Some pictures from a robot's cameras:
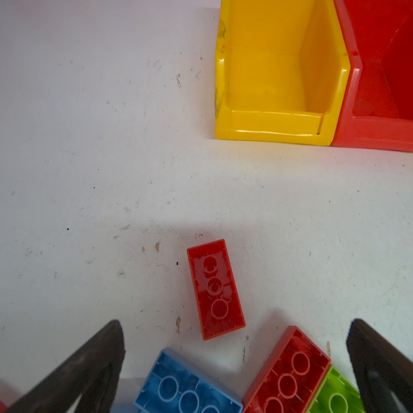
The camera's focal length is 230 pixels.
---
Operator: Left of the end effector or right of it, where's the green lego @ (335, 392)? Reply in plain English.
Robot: The answer is right.
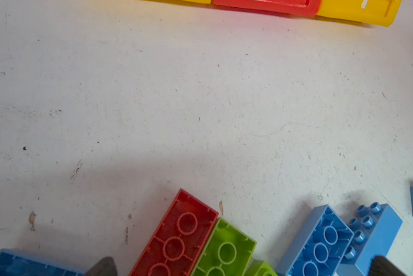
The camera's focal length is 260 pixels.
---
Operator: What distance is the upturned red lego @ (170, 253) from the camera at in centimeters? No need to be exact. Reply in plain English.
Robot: Maybe 17 centimeters.
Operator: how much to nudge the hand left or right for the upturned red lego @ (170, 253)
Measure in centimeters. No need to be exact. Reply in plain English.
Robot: Around 5 centimeters to the left.
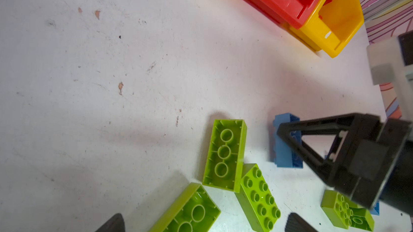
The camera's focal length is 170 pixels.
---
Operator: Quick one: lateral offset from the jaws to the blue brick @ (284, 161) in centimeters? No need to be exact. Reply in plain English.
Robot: My estimate is 10 centimeters to the right.
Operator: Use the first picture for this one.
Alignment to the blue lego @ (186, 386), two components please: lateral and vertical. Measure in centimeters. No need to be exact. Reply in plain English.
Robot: You'd go 3 centimeters to the left and 9 centimeters down.
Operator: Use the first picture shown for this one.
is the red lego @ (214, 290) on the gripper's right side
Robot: No
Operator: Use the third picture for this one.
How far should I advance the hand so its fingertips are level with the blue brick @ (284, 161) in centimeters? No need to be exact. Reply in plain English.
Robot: Approximately 11 centimeters.
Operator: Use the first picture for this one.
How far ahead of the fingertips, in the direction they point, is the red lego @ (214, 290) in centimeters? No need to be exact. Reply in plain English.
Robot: That'd be 7 centimeters.
